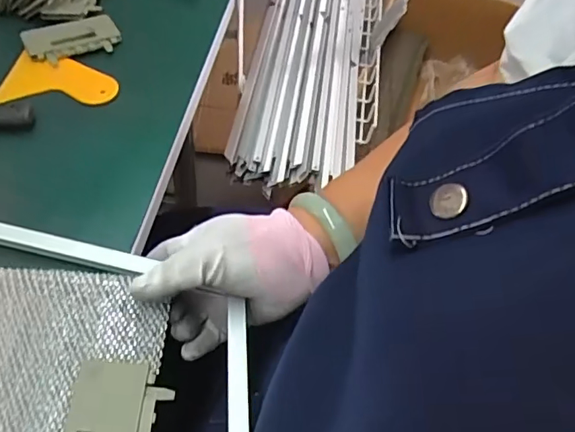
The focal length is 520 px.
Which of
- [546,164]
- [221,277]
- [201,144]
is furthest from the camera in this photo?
[201,144]

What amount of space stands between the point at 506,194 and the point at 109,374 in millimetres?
243

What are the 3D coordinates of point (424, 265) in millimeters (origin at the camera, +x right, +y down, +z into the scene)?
(49, 18, 191)

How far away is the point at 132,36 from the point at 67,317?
302mm

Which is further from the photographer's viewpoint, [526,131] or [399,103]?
[399,103]

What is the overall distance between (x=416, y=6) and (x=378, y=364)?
997 mm

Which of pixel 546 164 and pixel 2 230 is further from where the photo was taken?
pixel 2 230

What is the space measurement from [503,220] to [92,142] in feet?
1.270

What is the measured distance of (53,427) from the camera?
0.972 ft

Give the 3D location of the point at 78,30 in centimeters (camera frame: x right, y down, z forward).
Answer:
(-20.2, -17.9, 49.8)

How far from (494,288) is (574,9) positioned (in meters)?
0.158

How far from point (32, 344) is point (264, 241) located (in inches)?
6.20

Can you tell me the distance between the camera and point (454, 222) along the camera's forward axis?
0.193 meters

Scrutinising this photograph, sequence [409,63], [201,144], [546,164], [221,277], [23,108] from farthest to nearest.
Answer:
[201,144] > [409,63] > [23,108] > [221,277] > [546,164]

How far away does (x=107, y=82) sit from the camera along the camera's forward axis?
18.28 inches

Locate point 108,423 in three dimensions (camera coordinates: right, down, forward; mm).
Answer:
(-101, 118, 295)

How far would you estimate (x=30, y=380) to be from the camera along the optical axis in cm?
30.9

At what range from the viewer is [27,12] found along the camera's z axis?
505mm

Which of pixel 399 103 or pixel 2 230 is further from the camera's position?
pixel 399 103

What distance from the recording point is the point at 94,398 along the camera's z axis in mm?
300

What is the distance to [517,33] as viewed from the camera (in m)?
0.271

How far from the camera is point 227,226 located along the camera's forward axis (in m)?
0.339

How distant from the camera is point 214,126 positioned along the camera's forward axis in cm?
150.4
